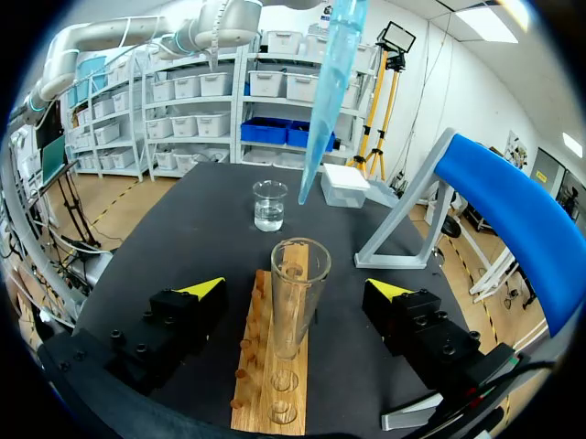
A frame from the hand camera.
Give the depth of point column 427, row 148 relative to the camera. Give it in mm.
2109 mm

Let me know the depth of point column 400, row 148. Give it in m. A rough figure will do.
2.13 m

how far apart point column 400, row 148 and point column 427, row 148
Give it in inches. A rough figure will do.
18 in

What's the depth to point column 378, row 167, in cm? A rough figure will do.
223 cm

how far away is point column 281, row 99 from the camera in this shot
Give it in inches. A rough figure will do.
56 in

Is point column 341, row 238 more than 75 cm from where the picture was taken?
no

